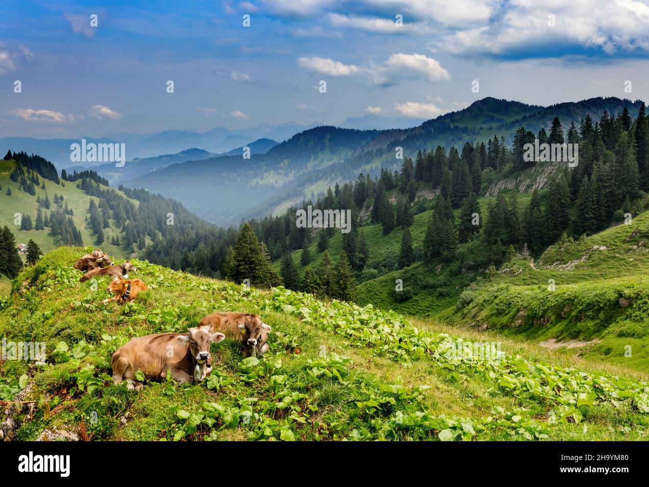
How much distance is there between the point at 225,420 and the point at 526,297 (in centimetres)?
4956

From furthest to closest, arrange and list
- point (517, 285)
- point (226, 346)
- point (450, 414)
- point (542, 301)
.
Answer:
point (517, 285), point (542, 301), point (226, 346), point (450, 414)

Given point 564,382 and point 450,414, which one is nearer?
point 450,414

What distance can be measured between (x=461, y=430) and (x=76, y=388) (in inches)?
344

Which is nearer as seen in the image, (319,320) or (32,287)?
(319,320)

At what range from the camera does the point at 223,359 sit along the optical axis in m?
10.5

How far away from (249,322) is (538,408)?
8.00m

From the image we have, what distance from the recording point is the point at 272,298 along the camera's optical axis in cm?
1702

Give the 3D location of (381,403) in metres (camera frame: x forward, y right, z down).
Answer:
(8.88, 1.31, 3.72)

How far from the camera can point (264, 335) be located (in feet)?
36.6

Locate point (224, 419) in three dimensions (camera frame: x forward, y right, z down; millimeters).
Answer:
(7992, -2101, 3668)

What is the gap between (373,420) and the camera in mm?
8126

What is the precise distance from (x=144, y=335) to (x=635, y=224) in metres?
85.2

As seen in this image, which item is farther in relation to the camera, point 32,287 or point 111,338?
point 32,287

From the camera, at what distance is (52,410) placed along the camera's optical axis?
824 cm

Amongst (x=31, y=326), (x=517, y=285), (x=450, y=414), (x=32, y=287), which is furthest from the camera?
(x=517, y=285)

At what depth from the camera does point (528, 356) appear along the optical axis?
58.1 ft

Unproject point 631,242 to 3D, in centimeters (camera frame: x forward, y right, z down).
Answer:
(6516, 5205, -6)

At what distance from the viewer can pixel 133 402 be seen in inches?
339

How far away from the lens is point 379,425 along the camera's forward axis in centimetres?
797

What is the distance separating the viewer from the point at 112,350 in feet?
35.1

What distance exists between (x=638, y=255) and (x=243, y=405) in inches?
2911

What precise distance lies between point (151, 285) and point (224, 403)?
38.4 feet
